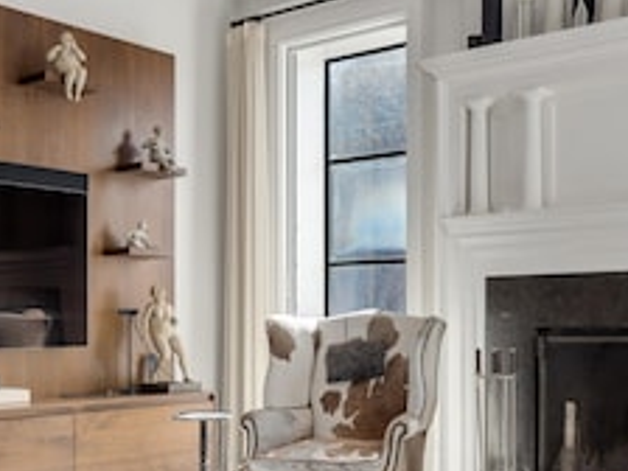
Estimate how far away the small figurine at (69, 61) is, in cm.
476.6
